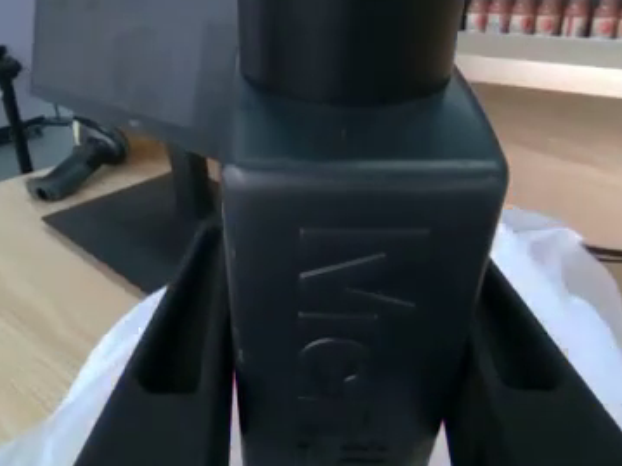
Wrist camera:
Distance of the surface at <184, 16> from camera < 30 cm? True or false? False.
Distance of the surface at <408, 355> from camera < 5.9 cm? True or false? False.
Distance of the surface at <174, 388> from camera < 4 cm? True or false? False.
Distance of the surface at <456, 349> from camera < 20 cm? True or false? True.
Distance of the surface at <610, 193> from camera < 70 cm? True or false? True.
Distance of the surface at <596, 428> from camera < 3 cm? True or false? False.
